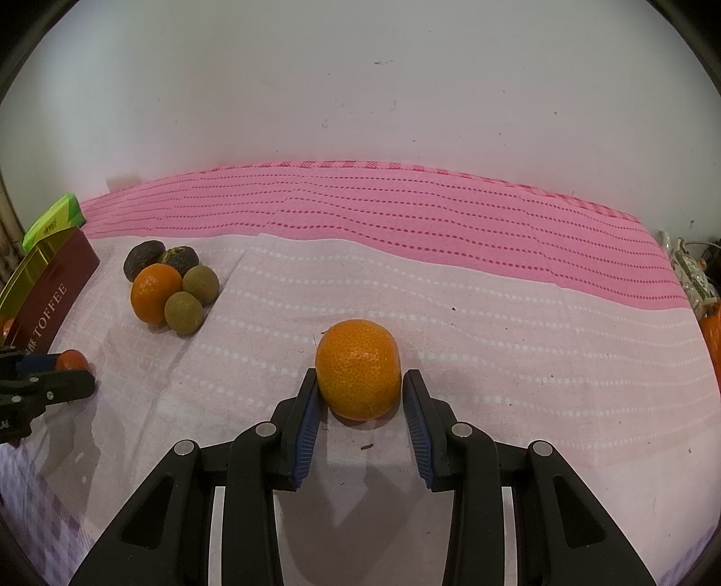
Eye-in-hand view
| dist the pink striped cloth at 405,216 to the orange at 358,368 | 6 in |
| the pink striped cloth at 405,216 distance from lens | 9 in |
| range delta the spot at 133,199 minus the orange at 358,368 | 7 in |
